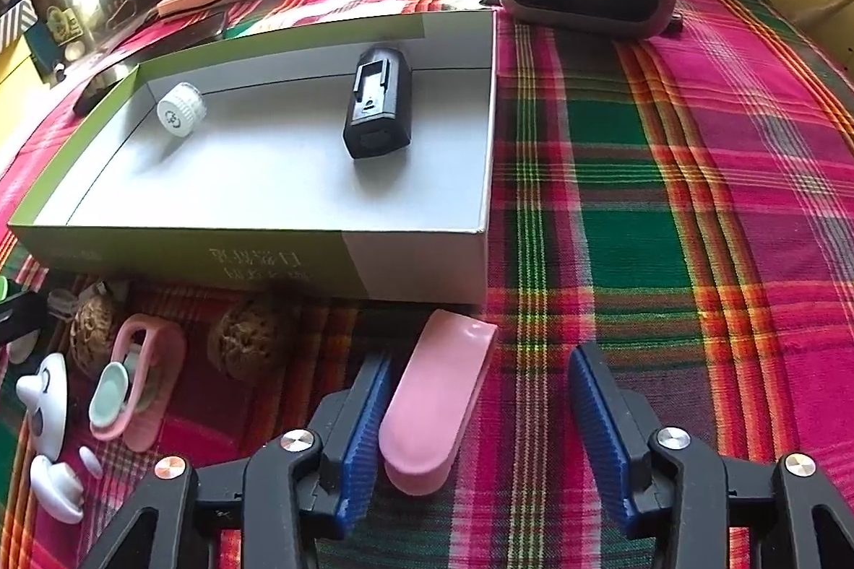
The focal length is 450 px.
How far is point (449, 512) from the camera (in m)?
0.102
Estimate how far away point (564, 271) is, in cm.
14.8
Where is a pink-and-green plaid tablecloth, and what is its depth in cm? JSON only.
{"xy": [736, 264], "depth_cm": 14.7}
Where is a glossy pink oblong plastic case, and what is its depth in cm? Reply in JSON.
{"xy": [436, 401], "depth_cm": 10.0}
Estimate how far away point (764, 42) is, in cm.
27.5
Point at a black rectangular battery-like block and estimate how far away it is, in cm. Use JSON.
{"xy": [378, 103], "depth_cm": 17.7}
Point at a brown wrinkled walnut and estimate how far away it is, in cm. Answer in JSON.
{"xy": [245, 340], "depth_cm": 11.0}
